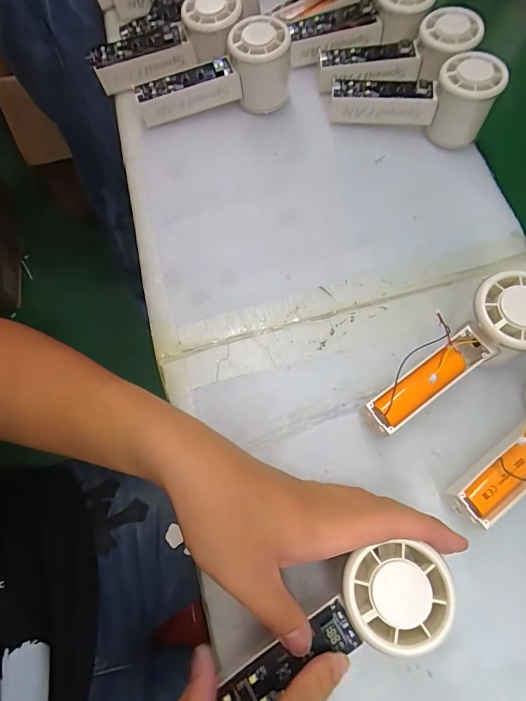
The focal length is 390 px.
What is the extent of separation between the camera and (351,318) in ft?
1.062

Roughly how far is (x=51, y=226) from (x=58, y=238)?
37mm

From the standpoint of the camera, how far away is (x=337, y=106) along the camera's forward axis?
15.21 inches

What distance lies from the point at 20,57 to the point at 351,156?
19.93 inches

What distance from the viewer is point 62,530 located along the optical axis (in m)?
0.387

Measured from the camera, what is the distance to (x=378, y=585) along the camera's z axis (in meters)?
0.207

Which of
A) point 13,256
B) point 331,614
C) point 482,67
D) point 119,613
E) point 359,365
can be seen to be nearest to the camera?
point 331,614

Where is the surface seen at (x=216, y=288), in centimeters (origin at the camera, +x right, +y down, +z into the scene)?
(-3.9, -5.2, 33.0)

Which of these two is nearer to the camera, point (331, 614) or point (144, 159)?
point (331, 614)

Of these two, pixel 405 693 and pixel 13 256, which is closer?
pixel 405 693

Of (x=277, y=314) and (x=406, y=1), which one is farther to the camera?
(x=406, y=1)

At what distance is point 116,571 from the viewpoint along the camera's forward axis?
0.400 m

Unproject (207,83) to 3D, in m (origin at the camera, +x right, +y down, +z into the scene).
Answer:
(-0.052, -0.249, 0.367)

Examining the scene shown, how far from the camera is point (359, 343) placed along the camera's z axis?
31.9cm

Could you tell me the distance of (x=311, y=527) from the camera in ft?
0.675

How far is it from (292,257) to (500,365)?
7.44 inches

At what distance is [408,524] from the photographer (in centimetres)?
20.9

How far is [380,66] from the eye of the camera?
1.291 feet

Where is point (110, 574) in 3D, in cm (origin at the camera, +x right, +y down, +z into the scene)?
(-15.4, 22.6, 39.8)

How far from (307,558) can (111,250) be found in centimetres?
103.5

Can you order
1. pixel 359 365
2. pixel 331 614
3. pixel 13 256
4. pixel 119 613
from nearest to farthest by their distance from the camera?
pixel 331 614
pixel 359 365
pixel 119 613
pixel 13 256

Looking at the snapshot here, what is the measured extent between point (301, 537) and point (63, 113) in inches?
28.85

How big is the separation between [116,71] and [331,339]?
336 millimetres
